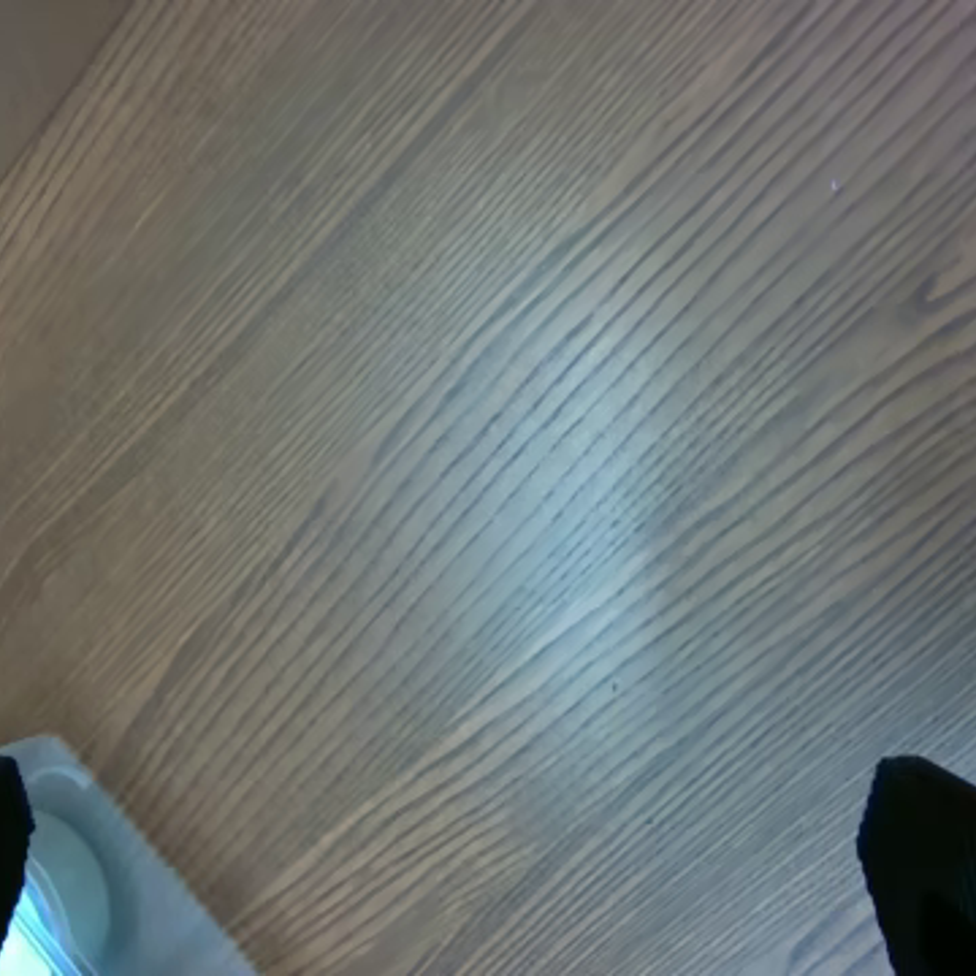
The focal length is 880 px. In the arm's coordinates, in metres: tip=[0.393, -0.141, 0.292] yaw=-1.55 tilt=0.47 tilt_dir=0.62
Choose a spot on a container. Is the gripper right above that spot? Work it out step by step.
Container: at (128, 882)
Spot straight below the gripper: (628, 536)
Error right in the image ≈ -0.259 m
Error up in the image ≈ -0.195 m
Image right, in the arm's axes = (cos(yaw), sin(yaw)) = (cos(-1.55), sin(-1.55)) = (0.021, -1.000)
Image up, in the arm's axes = (-sin(yaw), cos(yaw)) = (1.000, 0.021)
Move = error right · image right + error up · image up = -0.259 · (0.021, -1.000) + (-0.195) · (1.000, 0.021) = (-0.200, 0.255) m
New position = tip + move = (0.393, -0.141) + (-0.200, 0.255) = (0.193, 0.114) m
Distance to move = √((-0.200)² + 0.255²) = 0.324 m
Lined up (within 0.02 m)? 0.324 ≥ 0.02, so no
